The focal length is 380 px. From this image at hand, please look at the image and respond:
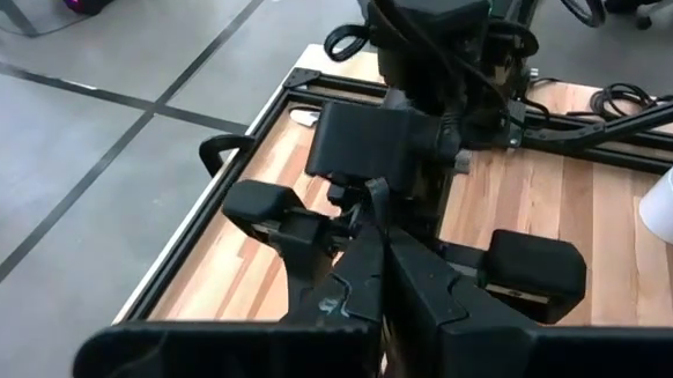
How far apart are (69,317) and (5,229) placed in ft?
2.167

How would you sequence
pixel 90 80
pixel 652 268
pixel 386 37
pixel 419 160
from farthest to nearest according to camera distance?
pixel 90 80 → pixel 652 268 → pixel 386 37 → pixel 419 160

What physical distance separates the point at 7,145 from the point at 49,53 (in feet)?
2.854

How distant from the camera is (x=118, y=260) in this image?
157.9cm

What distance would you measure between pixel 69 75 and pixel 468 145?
2734 millimetres

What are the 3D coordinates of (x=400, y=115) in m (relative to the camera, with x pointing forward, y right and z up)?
(0.149, 0.026, 0.030)

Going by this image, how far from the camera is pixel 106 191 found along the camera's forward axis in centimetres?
181.8

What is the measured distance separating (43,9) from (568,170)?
3756mm

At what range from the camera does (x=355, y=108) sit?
6.10 inches

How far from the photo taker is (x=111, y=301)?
58.03 inches

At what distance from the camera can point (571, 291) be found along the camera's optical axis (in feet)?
0.493

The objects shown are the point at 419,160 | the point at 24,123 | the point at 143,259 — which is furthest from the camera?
the point at 24,123

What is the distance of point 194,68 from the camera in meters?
2.350

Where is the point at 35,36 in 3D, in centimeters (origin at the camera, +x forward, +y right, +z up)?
(274.2, -219.3, 111.3)

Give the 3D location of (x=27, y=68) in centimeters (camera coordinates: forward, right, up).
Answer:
(251.8, -206.6, 80.4)

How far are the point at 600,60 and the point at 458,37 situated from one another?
7.869ft

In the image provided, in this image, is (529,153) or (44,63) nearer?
(529,153)

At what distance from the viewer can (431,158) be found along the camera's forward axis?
146mm

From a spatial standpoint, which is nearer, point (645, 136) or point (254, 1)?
point (645, 136)

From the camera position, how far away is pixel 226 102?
2126 millimetres

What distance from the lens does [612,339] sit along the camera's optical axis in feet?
0.112

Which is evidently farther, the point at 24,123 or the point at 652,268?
the point at 24,123

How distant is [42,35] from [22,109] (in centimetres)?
85.1
